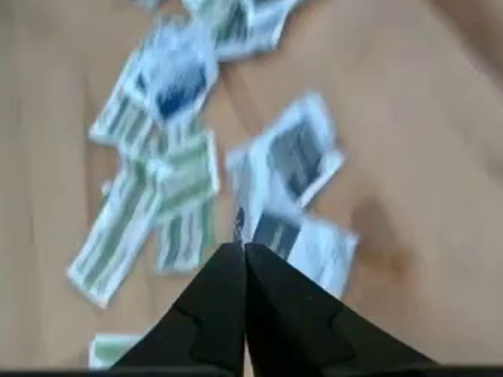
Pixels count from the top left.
Question: How long do you think the long green-striped packet at 99,268 is in cm?
Answer: about 7.7 centimetres

Question: What's the distance to the long green-striped packet at 99,268 from the camera position in cm?
Answer: about 27.1 centimetres

